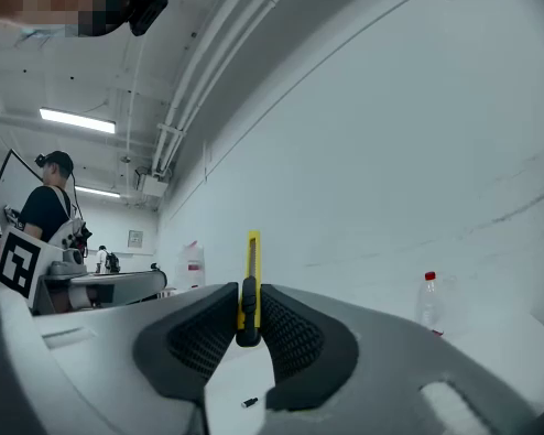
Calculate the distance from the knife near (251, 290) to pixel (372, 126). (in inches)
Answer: ~30 inches
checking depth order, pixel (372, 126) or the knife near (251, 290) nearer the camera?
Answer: the knife near (251, 290)
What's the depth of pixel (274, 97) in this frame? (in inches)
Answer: ~41 inches
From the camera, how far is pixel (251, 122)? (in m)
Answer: ~1.23 metres
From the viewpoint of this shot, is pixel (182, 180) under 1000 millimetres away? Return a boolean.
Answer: false
